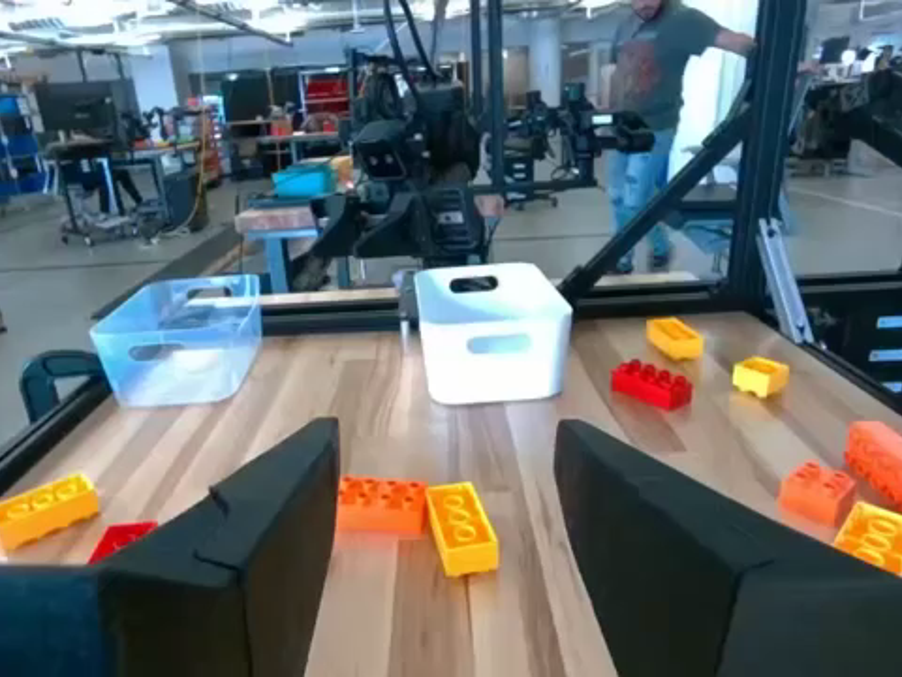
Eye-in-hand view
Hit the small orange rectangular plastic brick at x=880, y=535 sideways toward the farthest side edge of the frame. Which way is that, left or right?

left

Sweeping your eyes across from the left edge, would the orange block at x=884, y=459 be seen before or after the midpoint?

after

